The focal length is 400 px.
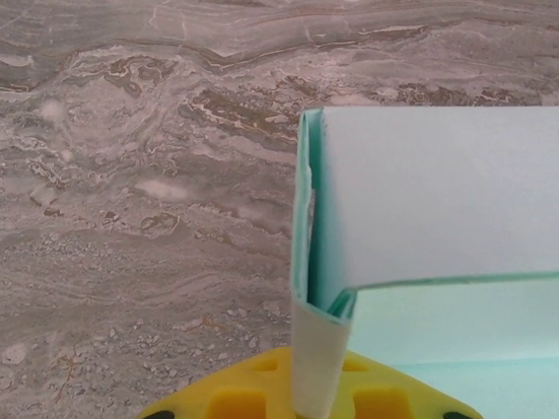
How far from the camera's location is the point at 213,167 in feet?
0.872

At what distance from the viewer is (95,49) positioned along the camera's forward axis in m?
0.333

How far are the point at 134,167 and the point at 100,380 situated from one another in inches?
5.17

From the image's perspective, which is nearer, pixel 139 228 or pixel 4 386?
pixel 4 386

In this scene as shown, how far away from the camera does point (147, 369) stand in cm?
19.3

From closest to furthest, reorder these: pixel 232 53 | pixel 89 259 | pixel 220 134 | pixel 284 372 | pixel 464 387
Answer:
1. pixel 284 372
2. pixel 464 387
3. pixel 89 259
4. pixel 220 134
5. pixel 232 53

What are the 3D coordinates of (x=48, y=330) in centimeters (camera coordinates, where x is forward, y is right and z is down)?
(20.3, -11.6, 6.1)

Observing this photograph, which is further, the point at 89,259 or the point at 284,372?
the point at 89,259

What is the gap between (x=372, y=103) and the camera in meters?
0.306

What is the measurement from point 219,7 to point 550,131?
371mm

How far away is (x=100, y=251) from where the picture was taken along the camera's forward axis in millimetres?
229

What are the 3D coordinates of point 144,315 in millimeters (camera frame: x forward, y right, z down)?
(208, -70, 55)

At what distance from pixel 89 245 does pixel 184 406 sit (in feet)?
0.626

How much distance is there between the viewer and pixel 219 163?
0.878 feet

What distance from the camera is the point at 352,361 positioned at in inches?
3.12

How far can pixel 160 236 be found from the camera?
0.771 feet

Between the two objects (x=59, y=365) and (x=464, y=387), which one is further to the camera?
(x=59, y=365)

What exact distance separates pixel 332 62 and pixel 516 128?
0.956ft

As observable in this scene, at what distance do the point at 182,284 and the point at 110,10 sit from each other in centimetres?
28.0

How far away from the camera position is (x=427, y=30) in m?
0.367

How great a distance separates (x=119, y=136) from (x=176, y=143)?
0.040m

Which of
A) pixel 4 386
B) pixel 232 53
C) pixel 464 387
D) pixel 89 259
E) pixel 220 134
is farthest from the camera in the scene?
pixel 232 53

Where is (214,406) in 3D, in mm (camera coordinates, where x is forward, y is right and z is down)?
(67, -11, 33)
